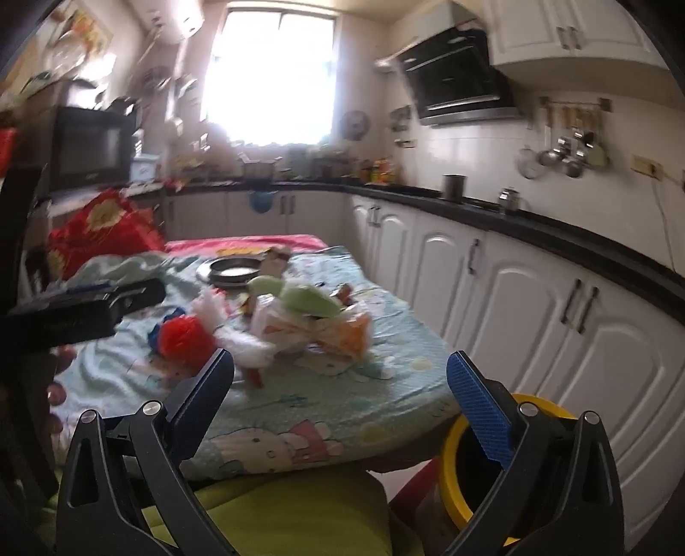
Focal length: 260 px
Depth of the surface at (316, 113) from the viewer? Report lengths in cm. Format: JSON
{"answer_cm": 200.0}
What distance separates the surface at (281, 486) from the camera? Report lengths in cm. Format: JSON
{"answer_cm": 19.1}
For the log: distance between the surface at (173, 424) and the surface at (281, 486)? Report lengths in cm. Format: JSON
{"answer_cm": 20.2}
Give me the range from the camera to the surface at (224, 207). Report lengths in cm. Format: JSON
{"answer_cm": 155.3}
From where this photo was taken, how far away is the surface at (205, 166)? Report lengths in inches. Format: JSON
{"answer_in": 68.6}
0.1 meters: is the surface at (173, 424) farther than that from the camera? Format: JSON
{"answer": false}
